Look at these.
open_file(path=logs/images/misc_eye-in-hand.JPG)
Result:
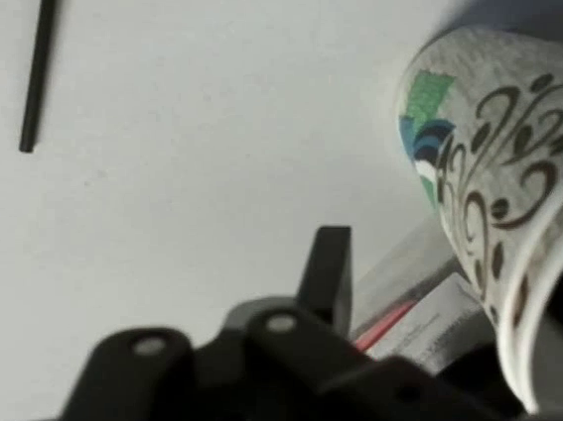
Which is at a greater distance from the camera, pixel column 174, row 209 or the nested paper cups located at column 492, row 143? pixel column 174, row 209
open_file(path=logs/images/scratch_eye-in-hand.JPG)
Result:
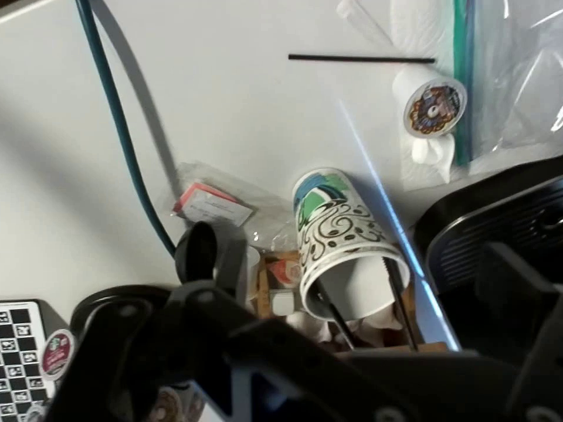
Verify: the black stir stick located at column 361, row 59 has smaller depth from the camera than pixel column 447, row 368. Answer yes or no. no
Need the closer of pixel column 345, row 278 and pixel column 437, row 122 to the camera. pixel column 437, row 122
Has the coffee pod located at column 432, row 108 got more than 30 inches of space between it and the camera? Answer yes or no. no
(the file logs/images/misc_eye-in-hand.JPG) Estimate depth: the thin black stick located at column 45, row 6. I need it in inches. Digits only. 8.3
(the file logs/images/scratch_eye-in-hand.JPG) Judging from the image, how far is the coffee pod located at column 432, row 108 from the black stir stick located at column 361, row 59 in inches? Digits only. 2.7
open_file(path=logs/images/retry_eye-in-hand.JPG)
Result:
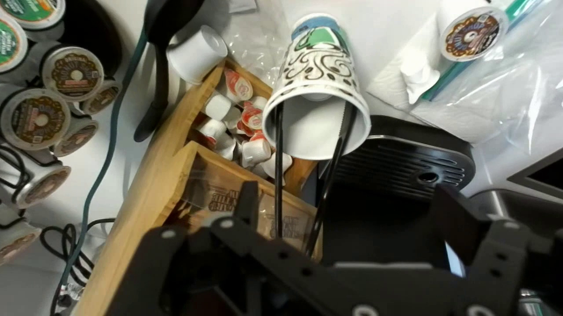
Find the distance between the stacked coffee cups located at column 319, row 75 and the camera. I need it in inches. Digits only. 9.7
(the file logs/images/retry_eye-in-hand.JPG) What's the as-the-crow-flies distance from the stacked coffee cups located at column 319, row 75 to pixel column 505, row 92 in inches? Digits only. 8.5
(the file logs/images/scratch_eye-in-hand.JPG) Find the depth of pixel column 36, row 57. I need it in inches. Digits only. 12.3
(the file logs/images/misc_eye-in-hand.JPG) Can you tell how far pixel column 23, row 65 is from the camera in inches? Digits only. 8.7
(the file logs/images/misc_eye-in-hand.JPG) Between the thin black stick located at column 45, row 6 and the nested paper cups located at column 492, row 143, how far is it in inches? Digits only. 5.0
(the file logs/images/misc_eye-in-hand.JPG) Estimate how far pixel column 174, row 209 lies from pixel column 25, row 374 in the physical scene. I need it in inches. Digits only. 3.2
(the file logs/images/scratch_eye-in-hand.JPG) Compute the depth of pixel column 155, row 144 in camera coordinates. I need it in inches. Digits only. 14.7
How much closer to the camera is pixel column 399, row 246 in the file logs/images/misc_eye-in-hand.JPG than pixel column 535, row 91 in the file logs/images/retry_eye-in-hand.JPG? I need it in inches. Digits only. 2.1
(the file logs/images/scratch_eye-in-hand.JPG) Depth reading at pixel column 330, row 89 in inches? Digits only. 14.1
